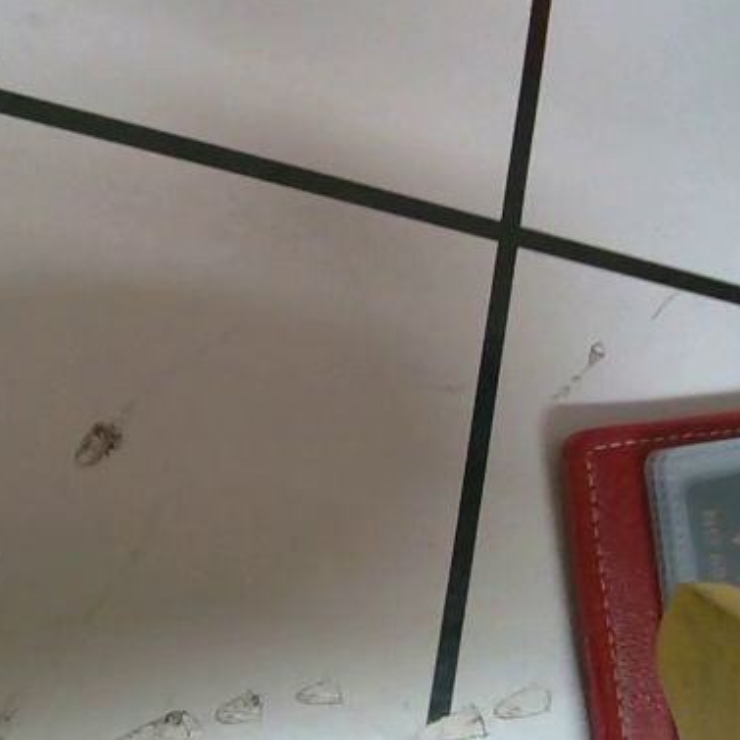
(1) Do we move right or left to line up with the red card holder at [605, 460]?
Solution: right
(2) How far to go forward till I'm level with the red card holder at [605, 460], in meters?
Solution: 0.043
